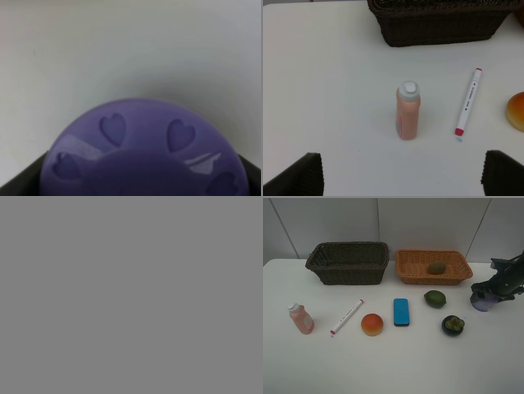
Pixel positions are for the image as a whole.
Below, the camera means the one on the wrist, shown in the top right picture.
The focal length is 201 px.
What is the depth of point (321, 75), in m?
0.454
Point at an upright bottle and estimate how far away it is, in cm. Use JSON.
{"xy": [408, 112], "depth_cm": 29.2}
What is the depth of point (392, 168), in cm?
33.1
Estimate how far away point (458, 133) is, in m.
0.360
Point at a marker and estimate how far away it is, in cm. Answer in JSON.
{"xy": [468, 102], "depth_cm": 39.1}
